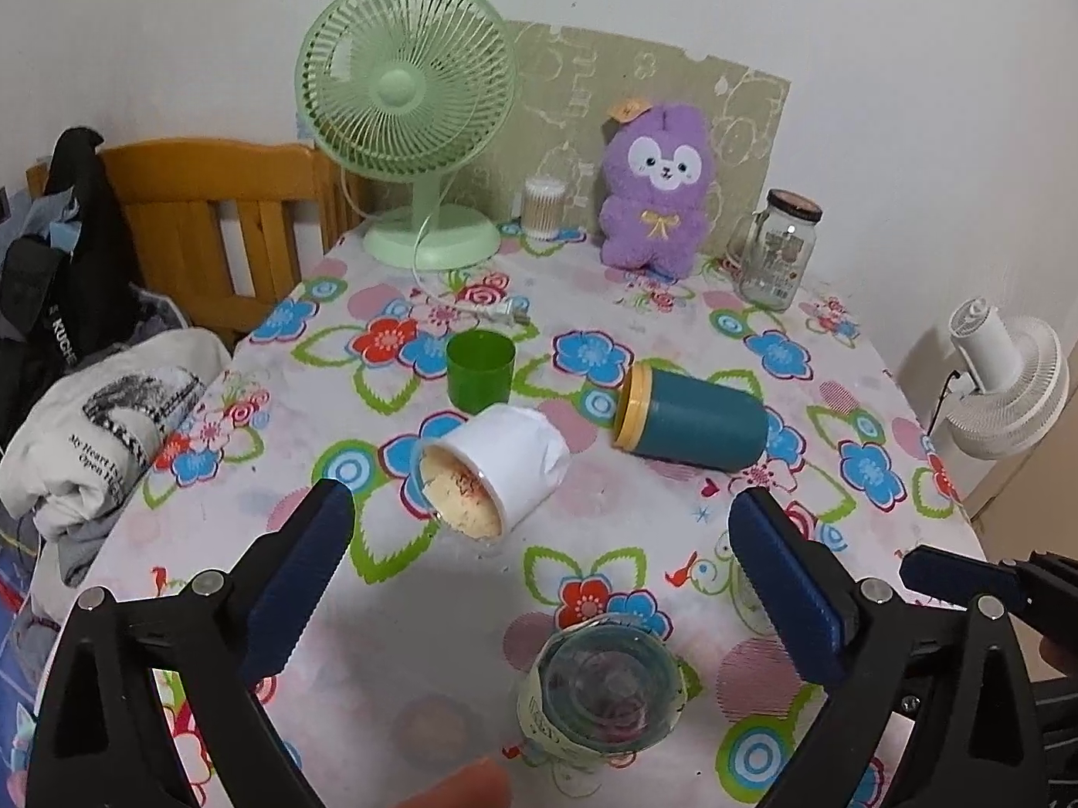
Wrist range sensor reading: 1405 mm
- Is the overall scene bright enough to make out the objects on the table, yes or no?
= Yes
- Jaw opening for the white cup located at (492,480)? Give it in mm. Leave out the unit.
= 64
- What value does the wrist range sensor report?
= The wrist range sensor reports 1405 mm.
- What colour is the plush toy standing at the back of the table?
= The plush toy is purple with a white face.
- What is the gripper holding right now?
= Nothing, it is open and empty.
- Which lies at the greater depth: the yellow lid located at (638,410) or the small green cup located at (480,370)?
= small green cup
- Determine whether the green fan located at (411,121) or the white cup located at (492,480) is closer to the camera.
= white cup
